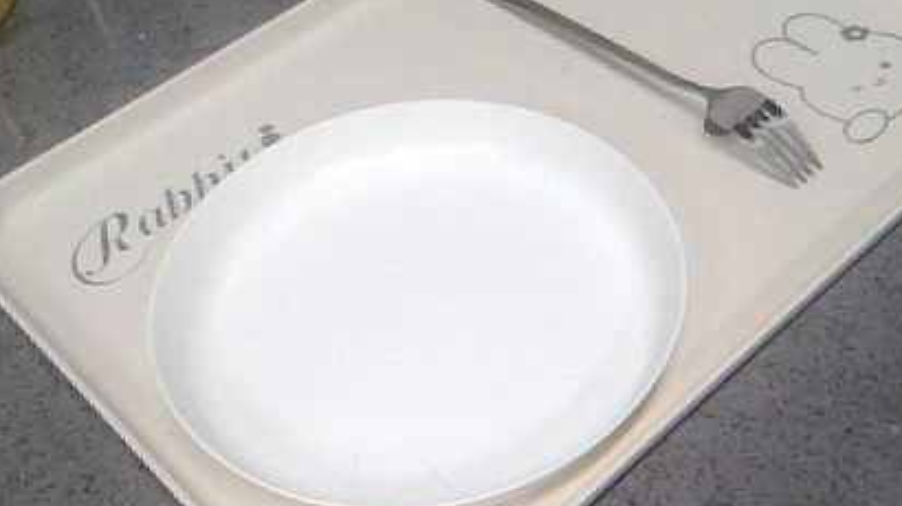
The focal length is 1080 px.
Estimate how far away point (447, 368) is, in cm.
36.7
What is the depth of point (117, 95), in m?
0.476
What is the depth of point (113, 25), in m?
0.508
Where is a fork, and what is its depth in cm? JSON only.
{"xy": [740, 111], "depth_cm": 43.2}
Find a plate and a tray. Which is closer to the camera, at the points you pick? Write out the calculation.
Plate: pixel (416, 309), depth ≈ 38.4 cm
Tray: pixel (896, 64), depth ≈ 45.0 cm
Depths: 38.4 < 45.0
Closer to the camera: plate
